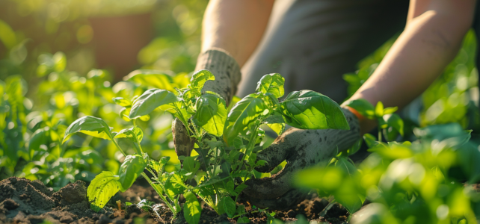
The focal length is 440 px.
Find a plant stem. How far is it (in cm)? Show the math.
Pixel: (158, 193)
Opposite edges: (142, 172), (175, 214)
Apparent size = √((175 − 142)² + (214 − 172)²) = 53 px
Actual size ≈ 7.6 cm
Distance from the camera = focal length × actual size ÷ apparent size = 440 × 7.6 ÷ 53 = 63.1 cm
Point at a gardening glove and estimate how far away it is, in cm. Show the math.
Pixel: (297, 160)
Opposite edges: (247, 201), (355, 116)
Apparent size = √((355 − 247)² + (201 − 116)²) = 137 px
Actual size ≈ 21.1 cm
Distance from the camera = focal length × actual size ÷ apparent size = 440 × 21.1 ÷ 137 = 67.8 cm
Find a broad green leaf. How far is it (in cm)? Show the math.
Pixel: (312, 111)
Opposite edges: (280, 104), (346, 119)
Apparent size = √((346 − 280)² + (119 − 104)²) = 68 px
Actual size ≈ 8.7 cm
Distance from the camera = focal length × actual size ÷ apparent size = 440 × 8.7 ÷ 68 = 56.3 cm
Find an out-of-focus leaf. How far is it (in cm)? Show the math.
Pixel: (151, 101)
Opposite edges: (128, 115), (172, 92)
Apparent size = √((172 − 128)² + (115 − 92)²) = 50 px
Actual size ≈ 6.1 cm
Distance from the camera = focal length × actual size ÷ apparent size = 440 × 6.1 ÷ 50 = 53.7 cm
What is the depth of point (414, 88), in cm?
84.2
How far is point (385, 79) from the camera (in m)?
0.816
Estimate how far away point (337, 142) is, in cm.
73.3
